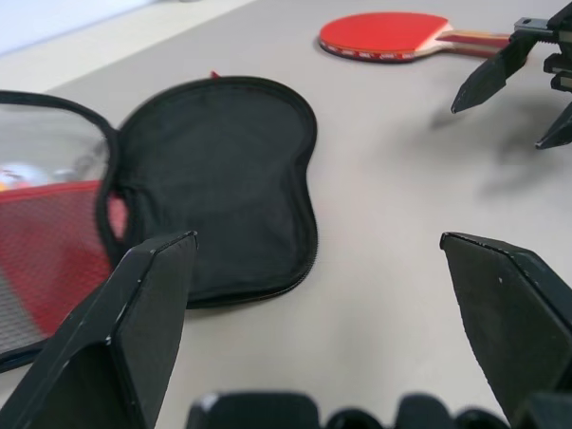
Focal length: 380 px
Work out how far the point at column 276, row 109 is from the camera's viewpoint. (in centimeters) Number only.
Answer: 35.4
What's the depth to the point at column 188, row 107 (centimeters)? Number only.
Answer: 37.4
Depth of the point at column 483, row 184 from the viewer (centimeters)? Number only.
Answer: 26.1
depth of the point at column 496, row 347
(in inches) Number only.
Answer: 3.0
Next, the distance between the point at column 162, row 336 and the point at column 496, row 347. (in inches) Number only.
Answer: 2.7
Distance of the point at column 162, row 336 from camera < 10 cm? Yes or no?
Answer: Yes.
